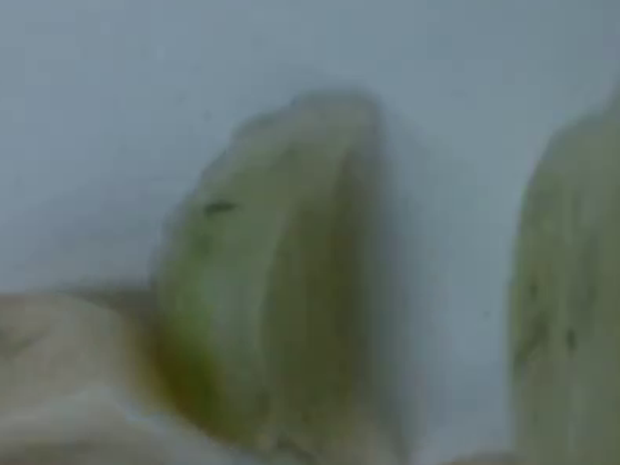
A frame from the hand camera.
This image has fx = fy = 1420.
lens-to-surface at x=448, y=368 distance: 171 millimetres
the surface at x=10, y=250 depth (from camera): 189 millimetres
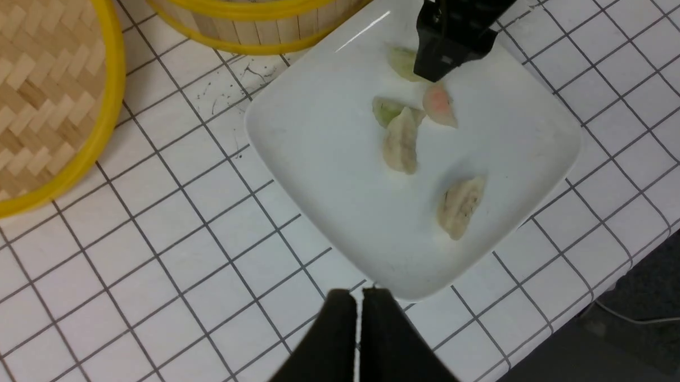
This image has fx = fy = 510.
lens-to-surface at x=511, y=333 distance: 423 millimetres
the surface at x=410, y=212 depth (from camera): 437 millimetres
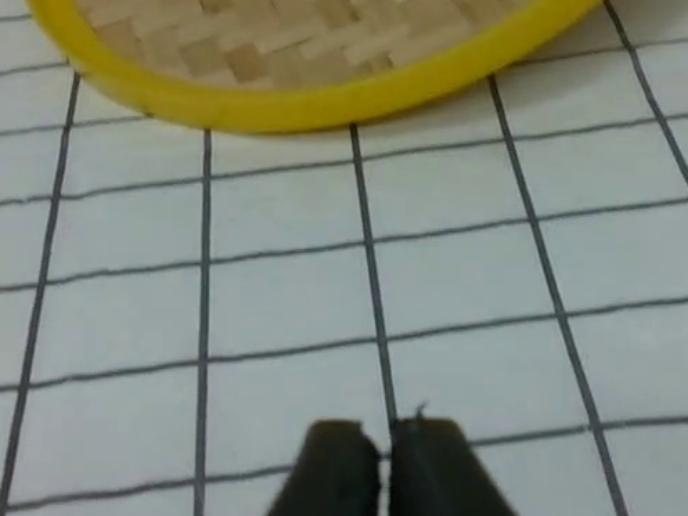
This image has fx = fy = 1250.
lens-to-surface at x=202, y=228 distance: 368 millimetres
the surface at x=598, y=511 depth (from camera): 280 millimetres
